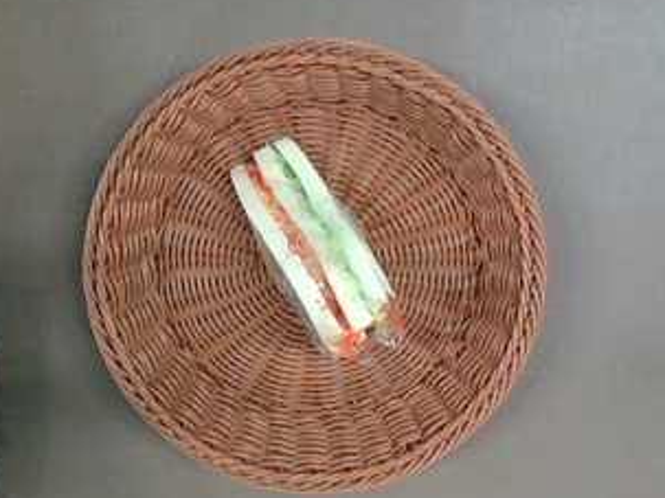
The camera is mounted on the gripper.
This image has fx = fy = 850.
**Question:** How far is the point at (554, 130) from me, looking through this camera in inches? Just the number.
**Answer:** 22.8

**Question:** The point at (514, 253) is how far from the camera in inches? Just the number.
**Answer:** 21.4

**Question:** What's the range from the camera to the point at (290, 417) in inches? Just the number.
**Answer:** 23.4

